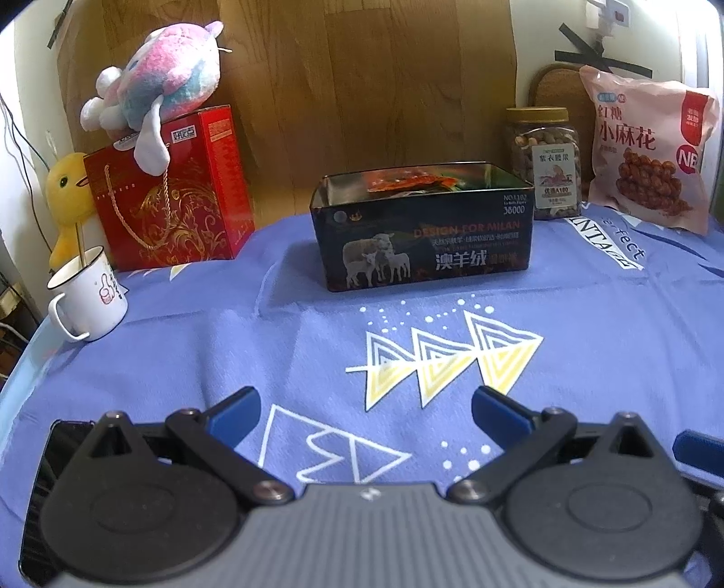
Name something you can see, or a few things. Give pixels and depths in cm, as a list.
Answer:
- worktop (588, 344): 21.9 cm
- open snack tin (423, 235): 28.6 cm

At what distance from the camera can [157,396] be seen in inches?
8.94

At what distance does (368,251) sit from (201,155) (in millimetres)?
236

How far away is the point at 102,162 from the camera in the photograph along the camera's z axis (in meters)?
0.304

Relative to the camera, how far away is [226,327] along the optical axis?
27.9cm

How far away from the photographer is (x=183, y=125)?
300 millimetres

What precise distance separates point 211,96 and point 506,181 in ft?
1.381

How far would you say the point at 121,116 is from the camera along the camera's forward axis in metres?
0.270

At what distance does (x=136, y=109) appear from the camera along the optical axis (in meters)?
0.259

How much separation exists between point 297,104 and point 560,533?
0.507 m

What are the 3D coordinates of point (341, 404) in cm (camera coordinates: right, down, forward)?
(-1.9, 6.1, 21.3)

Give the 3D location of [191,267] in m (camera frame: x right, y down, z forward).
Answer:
(-0.229, -0.055, 0.384)

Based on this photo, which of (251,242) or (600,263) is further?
(251,242)

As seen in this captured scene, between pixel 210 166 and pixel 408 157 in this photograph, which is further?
pixel 408 157

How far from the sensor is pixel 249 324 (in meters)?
0.286

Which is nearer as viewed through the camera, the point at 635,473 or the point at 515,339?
the point at 635,473

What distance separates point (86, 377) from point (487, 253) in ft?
1.388

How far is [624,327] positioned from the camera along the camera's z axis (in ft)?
0.732
